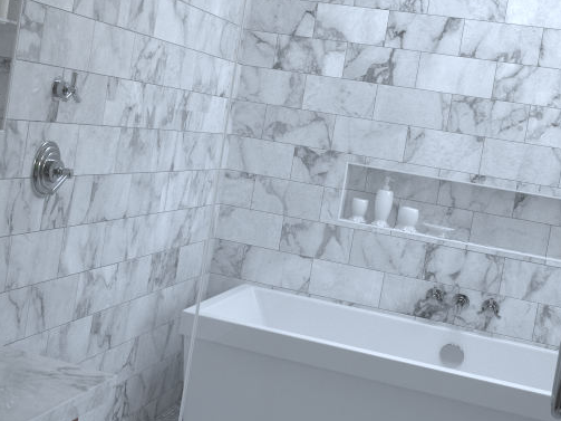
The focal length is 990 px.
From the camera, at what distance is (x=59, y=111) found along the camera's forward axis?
5341 mm

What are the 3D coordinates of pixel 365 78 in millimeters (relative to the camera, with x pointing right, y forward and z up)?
(550, 6475, 859)

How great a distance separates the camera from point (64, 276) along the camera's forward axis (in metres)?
5.10

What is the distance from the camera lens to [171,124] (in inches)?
234

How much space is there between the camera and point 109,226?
17.7 ft

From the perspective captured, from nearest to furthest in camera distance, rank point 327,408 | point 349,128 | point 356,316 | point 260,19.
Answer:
point 327,408
point 356,316
point 349,128
point 260,19

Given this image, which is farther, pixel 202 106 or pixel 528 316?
pixel 202 106

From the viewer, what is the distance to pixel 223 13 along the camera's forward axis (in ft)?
21.5

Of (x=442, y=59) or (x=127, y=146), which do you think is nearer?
(x=127, y=146)

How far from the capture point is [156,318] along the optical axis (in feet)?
18.6

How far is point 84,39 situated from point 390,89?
203 cm

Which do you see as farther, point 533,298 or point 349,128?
point 349,128

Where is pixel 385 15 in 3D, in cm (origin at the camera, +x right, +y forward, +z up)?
(70, 662, 130)

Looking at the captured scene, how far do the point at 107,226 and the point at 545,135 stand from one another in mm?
2733

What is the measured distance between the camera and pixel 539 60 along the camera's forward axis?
636cm

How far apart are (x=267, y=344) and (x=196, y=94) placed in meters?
1.79

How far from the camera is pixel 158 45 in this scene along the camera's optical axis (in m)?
5.96

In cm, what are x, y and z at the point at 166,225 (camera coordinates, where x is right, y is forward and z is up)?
(-67, 580, -9)

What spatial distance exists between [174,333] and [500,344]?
1.85 meters

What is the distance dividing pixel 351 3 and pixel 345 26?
0.18m

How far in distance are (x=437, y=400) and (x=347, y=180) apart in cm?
174

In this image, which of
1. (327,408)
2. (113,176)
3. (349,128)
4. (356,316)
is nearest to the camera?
(327,408)

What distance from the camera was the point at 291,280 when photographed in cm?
607
